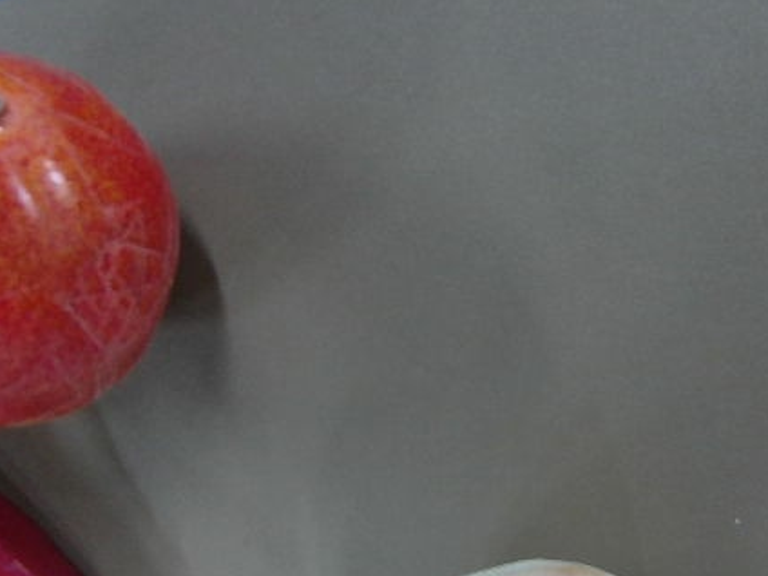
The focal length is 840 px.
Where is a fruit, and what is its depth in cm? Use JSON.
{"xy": [44, 220], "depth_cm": 15.3}
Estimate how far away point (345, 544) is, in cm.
21.3
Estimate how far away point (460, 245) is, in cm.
20.0
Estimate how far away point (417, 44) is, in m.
0.198
